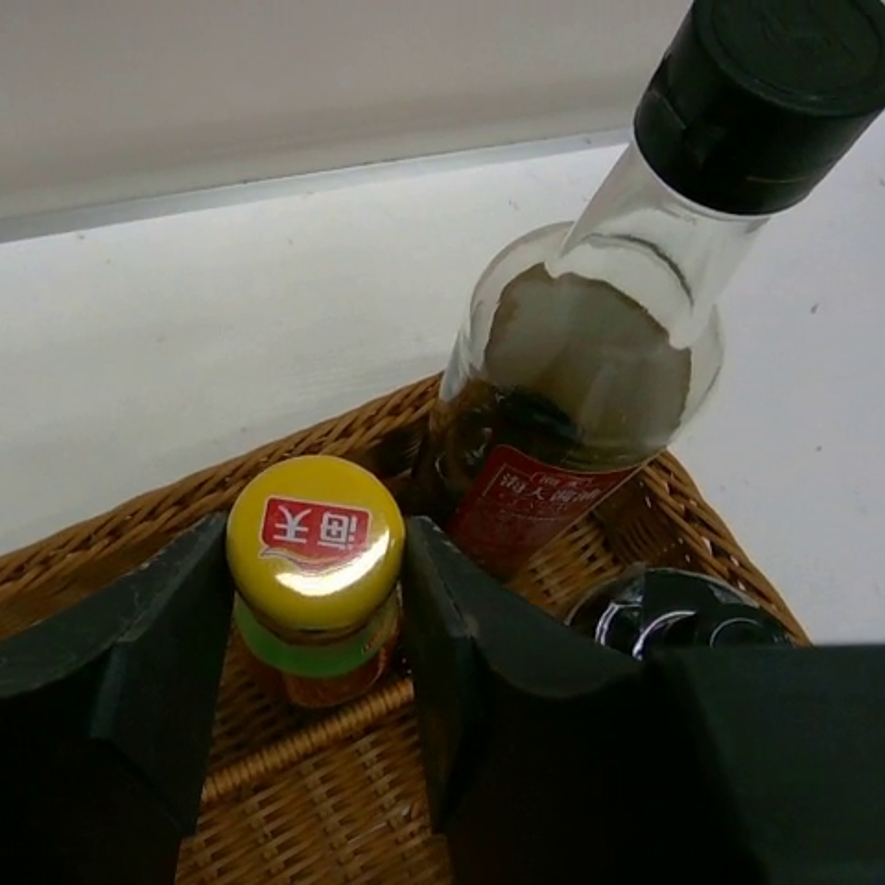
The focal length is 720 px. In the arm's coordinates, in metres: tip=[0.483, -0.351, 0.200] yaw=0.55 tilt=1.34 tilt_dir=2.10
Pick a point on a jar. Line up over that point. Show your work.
Jar: pixel (318, 526)
Going straight down, the gripper lands at: (315, 532)
Offset right in the picture ≈ -0.001 m
Offset up in the picture ≈ -0.007 m
Picture right, in the arm's axes = (cos(yaw), sin(yaw)) = (cos(0.55), sin(0.55)) = (0.853, 0.523)
Picture up, in the arm's axes = (-sin(yaw), cos(yaw)) = (-0.523, 0.853)
Move = offset right · picture right + offset up · picture up = -0.001 · (0.853, 0.523) + (-0.007) · (-0.523, 0.853) = (0.003, -0.006) m
Target = tip + move = (0.483, -0.351) + (0.003, -0.006) = (0.486, -0.357) m
Distance to move = √(0.003² + (-0.006)²) = 0.007 m
Already lined up (within 0.02 m)? 0.007 < 0.02, so yes
